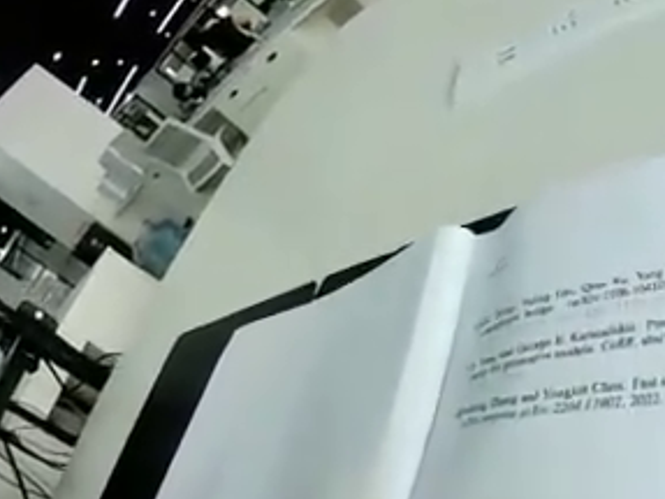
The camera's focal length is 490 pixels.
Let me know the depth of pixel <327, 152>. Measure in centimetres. 40.2cm
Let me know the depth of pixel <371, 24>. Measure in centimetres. 67.5cm
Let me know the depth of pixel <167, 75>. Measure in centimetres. 482.3cm
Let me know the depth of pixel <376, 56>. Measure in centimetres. 51.0cm
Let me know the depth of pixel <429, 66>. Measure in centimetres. 35.8cm
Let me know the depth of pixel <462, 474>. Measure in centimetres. 10.5cm
